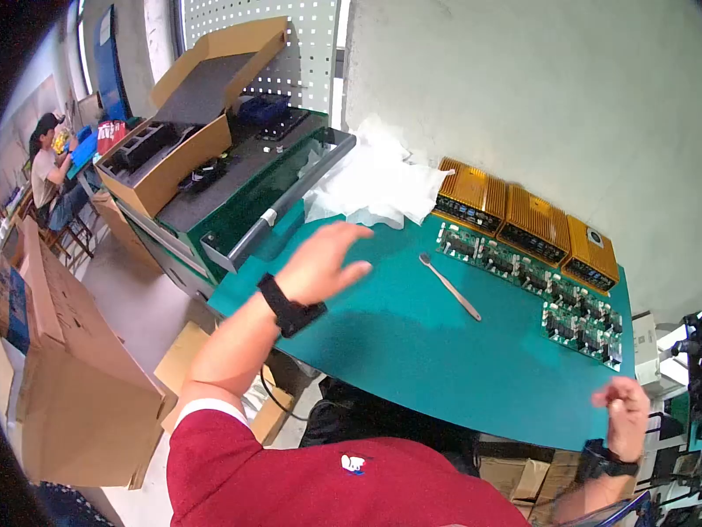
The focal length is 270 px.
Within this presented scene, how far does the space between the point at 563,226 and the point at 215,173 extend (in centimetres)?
81.3

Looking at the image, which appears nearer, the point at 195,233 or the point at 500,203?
the point at 195,233

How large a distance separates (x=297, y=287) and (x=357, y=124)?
0.582 meters

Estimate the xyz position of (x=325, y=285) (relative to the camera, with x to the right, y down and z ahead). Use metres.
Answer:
(-0.029, 0.024, 0.309)

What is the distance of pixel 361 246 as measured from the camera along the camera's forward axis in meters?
0.545

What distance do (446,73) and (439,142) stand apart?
0.202 metres

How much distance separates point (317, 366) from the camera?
41.5cm

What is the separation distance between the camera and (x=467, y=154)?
0.624 m

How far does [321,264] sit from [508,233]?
0.455 m

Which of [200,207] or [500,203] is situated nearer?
[200,207]

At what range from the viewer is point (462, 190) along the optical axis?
21.98 inches

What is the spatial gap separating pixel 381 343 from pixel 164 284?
5.416ft

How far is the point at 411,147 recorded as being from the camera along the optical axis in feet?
2.256

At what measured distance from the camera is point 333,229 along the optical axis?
0.339m

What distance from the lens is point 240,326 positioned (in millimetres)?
295

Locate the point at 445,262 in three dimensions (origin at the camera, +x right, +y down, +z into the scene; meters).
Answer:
(0.189, -0.003, 0.521)

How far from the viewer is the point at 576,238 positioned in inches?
19.69

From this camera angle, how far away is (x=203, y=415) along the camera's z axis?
0.216 metres

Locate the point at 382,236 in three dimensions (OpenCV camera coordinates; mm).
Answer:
(65, -55, 554)

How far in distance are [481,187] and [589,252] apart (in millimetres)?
334
